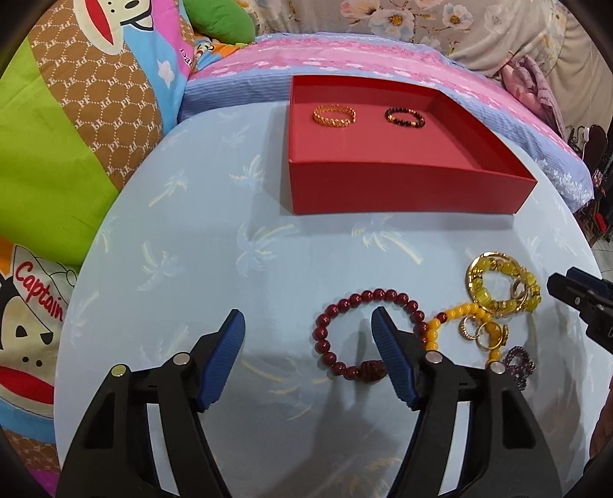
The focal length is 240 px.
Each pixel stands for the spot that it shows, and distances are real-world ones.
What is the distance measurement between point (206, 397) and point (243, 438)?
6.2 cm

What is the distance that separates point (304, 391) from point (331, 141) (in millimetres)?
234

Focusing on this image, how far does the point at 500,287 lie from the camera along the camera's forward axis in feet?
0.448

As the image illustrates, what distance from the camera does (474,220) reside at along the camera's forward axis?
6.85 inches

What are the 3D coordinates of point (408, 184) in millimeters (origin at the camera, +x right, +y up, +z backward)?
(72, 46, -152)

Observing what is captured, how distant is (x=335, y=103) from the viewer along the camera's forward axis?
306mm

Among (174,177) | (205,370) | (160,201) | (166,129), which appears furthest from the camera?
(166,129)

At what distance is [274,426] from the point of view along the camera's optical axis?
0.098 meters

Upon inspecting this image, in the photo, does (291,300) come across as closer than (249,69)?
Yes

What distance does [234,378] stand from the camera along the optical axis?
11.2cm

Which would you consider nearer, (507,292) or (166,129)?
(507,292)

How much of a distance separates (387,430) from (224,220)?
0.182 meters

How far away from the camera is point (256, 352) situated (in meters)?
0.122

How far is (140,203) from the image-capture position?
19.3 cm

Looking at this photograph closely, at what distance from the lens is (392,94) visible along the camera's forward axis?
290 millimetres

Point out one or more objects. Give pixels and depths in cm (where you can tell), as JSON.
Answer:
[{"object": "dark red round-bead bracelet", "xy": [333, 307]}, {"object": "dark bead bracelet", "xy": [405, 117]}, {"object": "gold chain bracelet", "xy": [334, 115]}, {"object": "shallow red cardboard tray", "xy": [402, 188], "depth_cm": 15.6}, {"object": "round table", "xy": [192, 238], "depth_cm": 16.7}]

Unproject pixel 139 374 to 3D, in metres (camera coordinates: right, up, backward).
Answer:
(-0.062, -0.047, -0.062)

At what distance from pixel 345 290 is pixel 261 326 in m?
0.056
